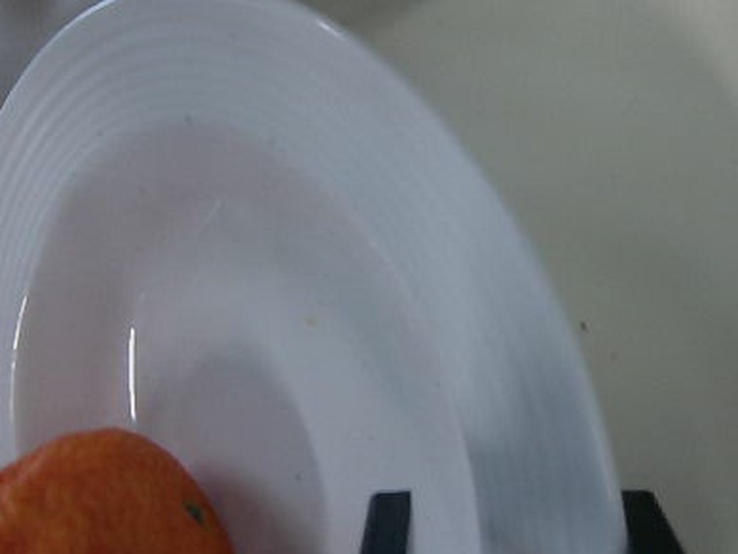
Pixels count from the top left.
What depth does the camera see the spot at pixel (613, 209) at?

Maybe 18.2 centimetres.

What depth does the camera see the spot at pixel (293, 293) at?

Maybe 21.1 centimetres.

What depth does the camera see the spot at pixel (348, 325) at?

Maybe 20.2 centimetres.

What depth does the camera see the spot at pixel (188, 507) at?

Maybe 21.9 centimetres.

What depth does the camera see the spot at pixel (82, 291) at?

Maybe 24.4 centimetres.

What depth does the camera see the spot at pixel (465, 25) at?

Maybe 20.1 centimetres.

